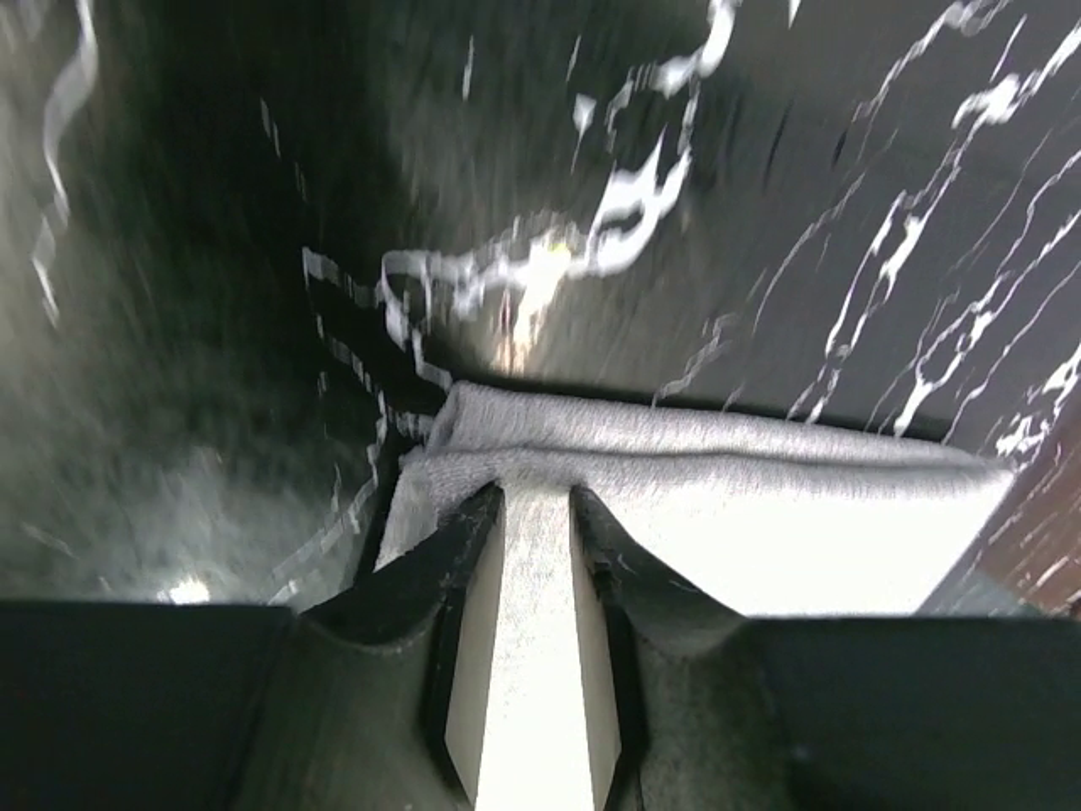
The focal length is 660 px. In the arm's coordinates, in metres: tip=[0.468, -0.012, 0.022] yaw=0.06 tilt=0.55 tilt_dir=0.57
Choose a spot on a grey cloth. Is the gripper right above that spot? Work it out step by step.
Grey cloth: at (789, 519)
Spot straight below the gripper: (526, 485)
Error right in the picture ~ 0.088 m
Error up in the picture ~ -0.043 m
Picture right, in the arm's axes = (cos(yaw), sin(yaw)) = (cos(0.06), sin(0.06)) = (0.998, 0.060)
Picture up, in the arm's axes = (-sin(yaw), cos(yaw)) = (-0.060, 0.998)
Move = error right * picture right + error up * picture up = 0.088 * (0.998, 0.060) + (-0.043) * (-0.060, 0.998) = (0.090, -0.038) m
Target = tip + move = (0.468, -0.012) + (0.090, -0.038) = (0.558, -0.050) m
Distance to move = sqrt(0.090**2 + (-0.038)**2) = 0.098 m
Lined up (within 0.02 m)? 0.098 >= 0.02, so no
